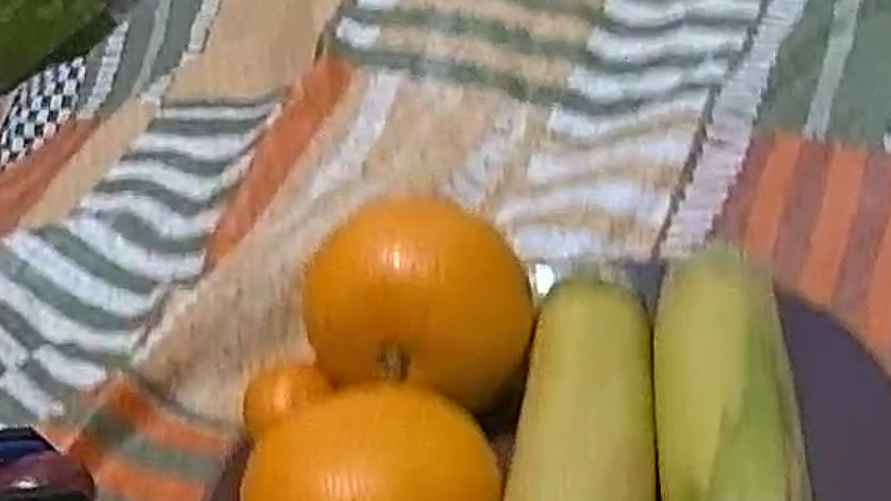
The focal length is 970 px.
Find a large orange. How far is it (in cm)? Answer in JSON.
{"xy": [411, 295], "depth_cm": 26.0}
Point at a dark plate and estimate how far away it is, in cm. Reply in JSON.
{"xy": [863, 436], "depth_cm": 23.2}
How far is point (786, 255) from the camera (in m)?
0.316
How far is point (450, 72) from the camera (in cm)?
41.6
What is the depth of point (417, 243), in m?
0.264
